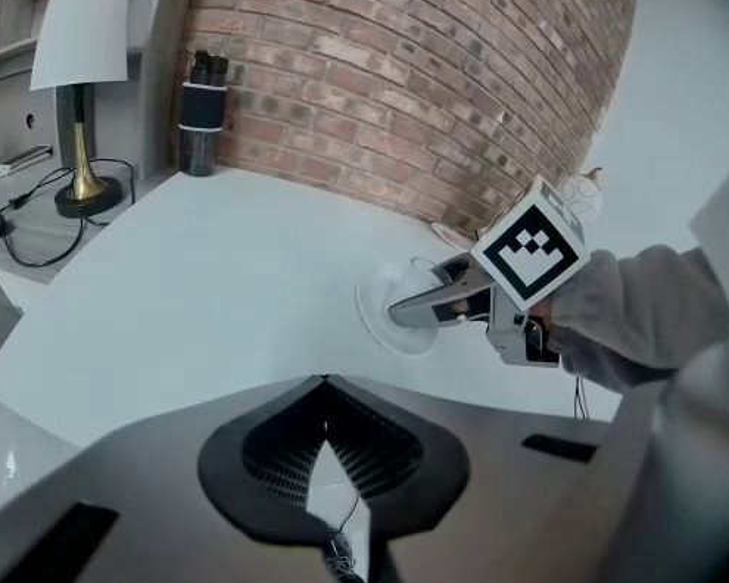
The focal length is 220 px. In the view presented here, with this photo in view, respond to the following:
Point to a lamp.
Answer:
(80, 59)

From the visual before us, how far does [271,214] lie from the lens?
14.12 inches

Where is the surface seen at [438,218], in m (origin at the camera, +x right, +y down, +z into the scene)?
(0.249, -0.237, 0.713)

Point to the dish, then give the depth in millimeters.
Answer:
[382, 321], 273 millimeters

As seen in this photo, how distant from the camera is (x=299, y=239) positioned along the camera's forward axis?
1.109ft

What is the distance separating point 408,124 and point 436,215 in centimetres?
30.5

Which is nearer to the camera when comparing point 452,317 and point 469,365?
point 452,317

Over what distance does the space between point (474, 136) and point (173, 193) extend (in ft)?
2.50

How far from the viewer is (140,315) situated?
142 mm

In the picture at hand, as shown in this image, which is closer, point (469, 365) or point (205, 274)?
point (205, 274)

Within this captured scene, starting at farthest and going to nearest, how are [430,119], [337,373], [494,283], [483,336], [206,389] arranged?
[430,119] > [483,336] > [337,373] > [494,283] > [206,389]

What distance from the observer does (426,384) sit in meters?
0.24

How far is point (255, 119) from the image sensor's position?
0.39 meters

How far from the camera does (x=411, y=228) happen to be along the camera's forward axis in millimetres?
603

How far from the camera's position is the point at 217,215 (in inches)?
11.44

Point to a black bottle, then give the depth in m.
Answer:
[202, 112], 0.265 m

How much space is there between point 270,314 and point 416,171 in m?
0.57

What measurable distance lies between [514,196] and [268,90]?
847 mm

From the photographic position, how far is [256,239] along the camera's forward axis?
291 millimetres

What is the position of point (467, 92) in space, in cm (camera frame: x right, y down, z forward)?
(29.5, -50.9, 44.1)
